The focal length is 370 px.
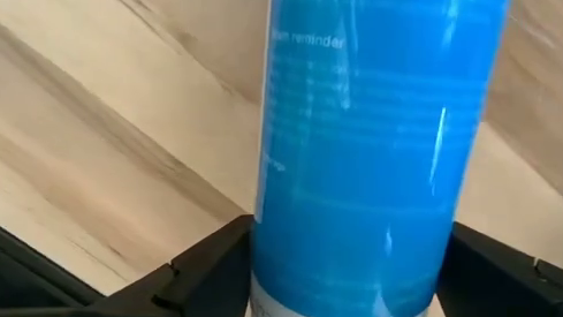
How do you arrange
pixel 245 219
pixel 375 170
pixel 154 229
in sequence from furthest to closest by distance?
pixel 154 229, pixel 245 219, pixel 375 170

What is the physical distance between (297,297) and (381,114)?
0.130ft

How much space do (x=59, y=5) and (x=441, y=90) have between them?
14.0 cm

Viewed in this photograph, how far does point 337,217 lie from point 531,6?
8.8 cm

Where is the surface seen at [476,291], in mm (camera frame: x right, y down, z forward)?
(41, 28, 76)

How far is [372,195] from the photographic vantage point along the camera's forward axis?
0.213ft

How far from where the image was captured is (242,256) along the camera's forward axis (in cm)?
8.9

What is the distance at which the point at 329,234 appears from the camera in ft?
0.224

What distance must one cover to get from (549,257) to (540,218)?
17 mm

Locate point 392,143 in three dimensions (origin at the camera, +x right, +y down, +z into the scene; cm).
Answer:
(1.9, -0.3, 6.2)

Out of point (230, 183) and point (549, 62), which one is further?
point (230, 183)

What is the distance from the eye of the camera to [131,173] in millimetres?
163

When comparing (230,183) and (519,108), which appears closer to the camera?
(519,108)

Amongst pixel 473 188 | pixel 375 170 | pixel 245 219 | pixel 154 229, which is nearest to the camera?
pixel 375 170

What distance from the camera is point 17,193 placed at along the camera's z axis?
0.608ft

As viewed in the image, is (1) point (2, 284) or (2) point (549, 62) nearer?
(2) point (549, 62)

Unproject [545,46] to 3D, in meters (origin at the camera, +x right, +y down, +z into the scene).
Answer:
(0.077, -0.033, 0.104)

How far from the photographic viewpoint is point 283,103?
0.227 feet

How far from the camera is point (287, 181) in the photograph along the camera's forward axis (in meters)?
0.071

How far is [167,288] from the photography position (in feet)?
0.212

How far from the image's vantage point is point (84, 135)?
161 mm

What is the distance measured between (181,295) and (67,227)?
153 millimetres

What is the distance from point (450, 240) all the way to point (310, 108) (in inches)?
1.91
